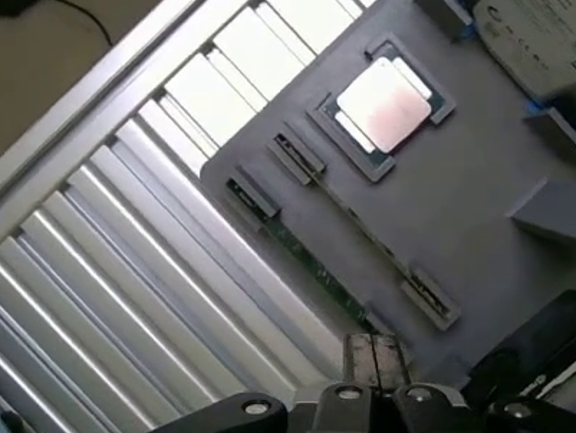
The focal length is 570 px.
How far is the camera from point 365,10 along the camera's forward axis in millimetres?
320

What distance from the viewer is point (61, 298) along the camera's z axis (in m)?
0.356

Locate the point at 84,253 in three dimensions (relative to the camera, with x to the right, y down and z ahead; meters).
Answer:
(-0.124, 0.022, 0.353)

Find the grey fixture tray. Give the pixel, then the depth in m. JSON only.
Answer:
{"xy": [484, 199], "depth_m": 0.321}

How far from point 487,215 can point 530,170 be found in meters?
0.036

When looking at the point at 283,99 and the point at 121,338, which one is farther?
the point at 121,338

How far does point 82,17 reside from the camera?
3.898 feet

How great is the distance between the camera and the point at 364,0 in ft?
1.067

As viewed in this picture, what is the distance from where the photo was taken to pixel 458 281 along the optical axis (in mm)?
325

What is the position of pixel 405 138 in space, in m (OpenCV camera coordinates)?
(0.066, -0.044, 0.312)

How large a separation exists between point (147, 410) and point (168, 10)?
0.793ft

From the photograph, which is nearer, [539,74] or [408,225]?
[539,74]

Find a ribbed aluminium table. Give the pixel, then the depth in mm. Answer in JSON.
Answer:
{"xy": [155, 213], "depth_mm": 347}

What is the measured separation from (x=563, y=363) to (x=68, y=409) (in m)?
0.287

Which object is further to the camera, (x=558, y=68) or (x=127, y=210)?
(x=127, y=210)

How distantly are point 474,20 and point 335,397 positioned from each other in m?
0.247

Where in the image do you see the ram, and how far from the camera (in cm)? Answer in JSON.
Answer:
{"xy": [329, 251], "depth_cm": 33.1}

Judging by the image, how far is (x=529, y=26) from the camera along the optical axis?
0.821 ft

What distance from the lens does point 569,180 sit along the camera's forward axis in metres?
0.316

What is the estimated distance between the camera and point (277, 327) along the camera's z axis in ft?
1.134
